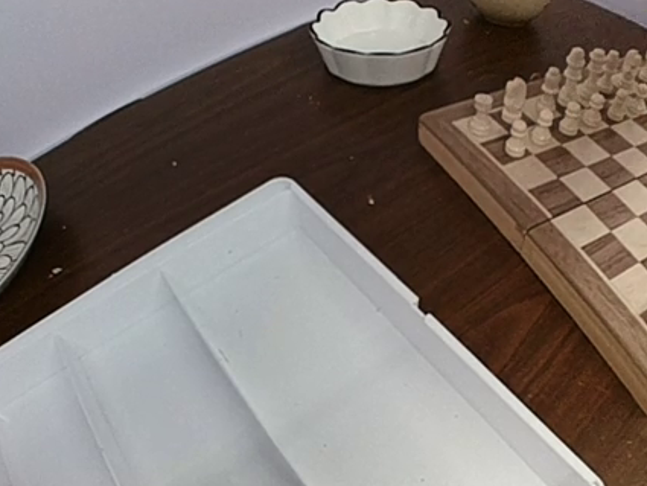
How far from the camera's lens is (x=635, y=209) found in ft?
1.053

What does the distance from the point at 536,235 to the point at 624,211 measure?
7.8cm

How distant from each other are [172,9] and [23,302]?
0.348 metres

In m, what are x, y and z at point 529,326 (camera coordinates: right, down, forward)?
(0.128, 0.051, 0.299)

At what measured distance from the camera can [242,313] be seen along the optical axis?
322 millimetres

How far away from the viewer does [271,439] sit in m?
0.266

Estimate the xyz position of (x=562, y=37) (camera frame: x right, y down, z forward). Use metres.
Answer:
(0.287, -0.251, 0.541)

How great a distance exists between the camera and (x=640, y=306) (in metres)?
0.271

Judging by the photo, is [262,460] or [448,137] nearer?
[262,460]

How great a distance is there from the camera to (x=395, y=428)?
263mm

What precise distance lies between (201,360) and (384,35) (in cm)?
41.0

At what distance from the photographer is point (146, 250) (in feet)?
1.217

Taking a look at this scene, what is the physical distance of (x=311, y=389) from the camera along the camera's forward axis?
0.930ft

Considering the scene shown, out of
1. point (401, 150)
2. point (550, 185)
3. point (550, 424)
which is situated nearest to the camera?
point (550, 424)

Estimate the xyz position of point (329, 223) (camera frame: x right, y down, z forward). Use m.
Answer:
(0.004, -0.012, 0.313)

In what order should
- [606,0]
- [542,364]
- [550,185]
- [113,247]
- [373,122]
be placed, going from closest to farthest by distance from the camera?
[542,364] < [550,185] < [113,247] < [373,122] < [606,0]

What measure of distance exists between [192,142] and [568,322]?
0.347 meters

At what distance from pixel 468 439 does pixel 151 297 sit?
213 mm

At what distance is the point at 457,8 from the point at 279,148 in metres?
0.346

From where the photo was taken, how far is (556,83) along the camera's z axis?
37.5cm

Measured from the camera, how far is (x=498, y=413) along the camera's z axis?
241 mm

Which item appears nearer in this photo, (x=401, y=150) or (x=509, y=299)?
(x=509, y=299)

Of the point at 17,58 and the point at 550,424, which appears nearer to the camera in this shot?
the point at 550,424
